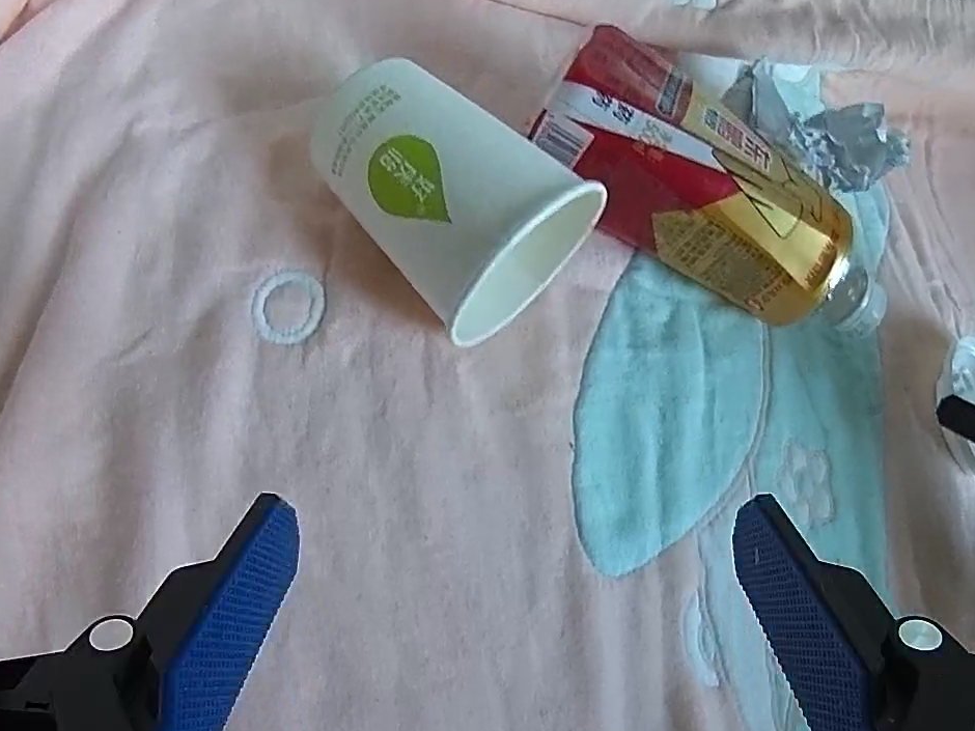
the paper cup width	2 inches
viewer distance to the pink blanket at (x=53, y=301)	7 inches
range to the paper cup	7 inches
